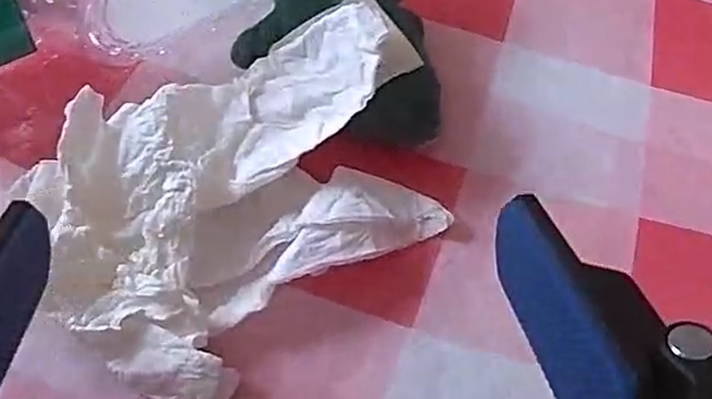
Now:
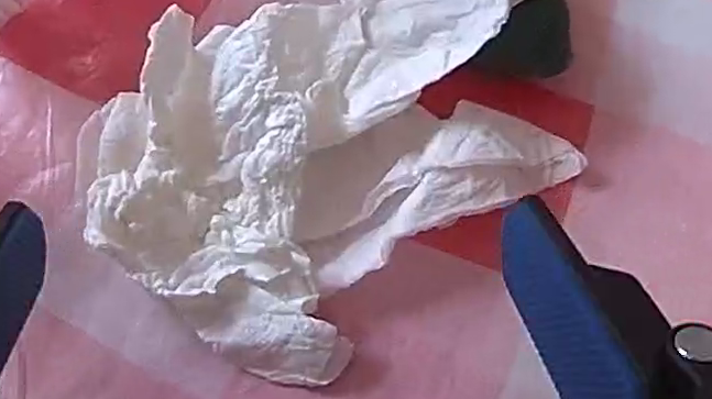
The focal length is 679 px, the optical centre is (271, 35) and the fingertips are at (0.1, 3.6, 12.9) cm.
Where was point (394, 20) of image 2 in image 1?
[278, 97]
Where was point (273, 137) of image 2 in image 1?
[168, 199]
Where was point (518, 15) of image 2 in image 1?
[386, 92]
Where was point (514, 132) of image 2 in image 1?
[385, 193]
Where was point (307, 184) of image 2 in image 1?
[199, 238]
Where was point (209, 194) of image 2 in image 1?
[115, 247]
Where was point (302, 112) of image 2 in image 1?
[192, 177]
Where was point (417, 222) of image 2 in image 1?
[292, 271]
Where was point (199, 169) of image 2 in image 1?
[108, 226]
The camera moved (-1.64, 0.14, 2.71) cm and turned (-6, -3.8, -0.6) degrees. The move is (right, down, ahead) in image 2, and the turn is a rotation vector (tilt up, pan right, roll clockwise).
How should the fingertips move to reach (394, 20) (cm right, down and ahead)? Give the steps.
Match in image 1: (278, 97)
Lens distortion: small
Corrected for the turn = (278, 97) rotated by (6, 3.8, 0.6) degrees = (323, 26)
Shift in x = 323 − 394 = -71 px
Pixels from centre = 323 − 271 = 52 px
Depth = (focal length × move right − pixels from centre × move ahead) ÷ shift = (679 × (-1.64) − 52 × 2.71) ÷ (-71) = (-1113.56 − 140.92) ÷ (-71) = -1254.48 ÷ (-71) = 17.7 cm
Right of the camera = (x − centre x) × depth ÷ focal length = (394 − 271) × 17.7 ÷ 679 = 3.2 cm
Down from the camera = (y − centre y) × depth ÷ focal length = (20 − 35) × 17.7 ÷ 679 = -0.4 cm
From the fingertips = (right, down, depth) − fingertips = (3.2, -0.4, 17.7) − (0.1, 3.6, 12.9) = (3.1, -4.0, 4.8) cm
Between the fingers? no
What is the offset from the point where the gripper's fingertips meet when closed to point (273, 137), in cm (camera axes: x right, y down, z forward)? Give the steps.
Match in image 1: (168, 199)
Lens distortion: small
Corrected for the turn = (168, 199) rotated by (6, 3.8, 0.6) degrees = (214, 124)
Shift in x = 214 − 273 = -59 px
Pixels from centre = 214 − 271 = -57 px
Depth = (focal length × move right − pixels from centre × move ahead) ÷ shift = (679 × (-1.64) − (-57) × 2.71) ÷ (-59) = (-1113.56 − (-154.47)) ÷ (-59) = -959.09 ÷ (-59) = 16.3 cm
Right of the camera = (x − centre x) × depth ÷ focal length = (273 − 271) × 16.3 ÷ 679 = 0.0 cm
Down from the camera = (y − centre y) × depth ÷ focal length = (137 − 35) × 16.3 ÷ 679 = 2.4 cm
From the fingertips = (right, down, depth) − fingertips = (0.0, 2.4, 16.3) − (0.1, 3.6, 12.9) = (-0.1, -1.2, 3.4) cm
Between the fingers? no
